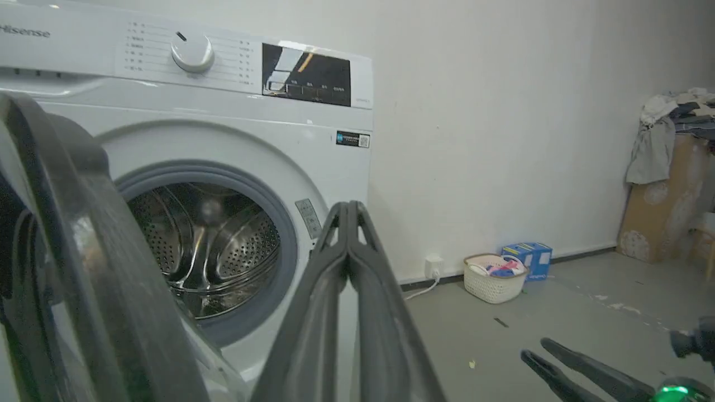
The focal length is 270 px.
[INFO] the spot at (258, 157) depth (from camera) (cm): 45.8
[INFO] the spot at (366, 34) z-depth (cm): 101.7
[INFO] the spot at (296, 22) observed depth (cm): 91.8
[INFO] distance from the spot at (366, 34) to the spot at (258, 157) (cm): 80.8
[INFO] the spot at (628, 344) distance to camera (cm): 103.3
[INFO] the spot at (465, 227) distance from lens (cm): 142.1
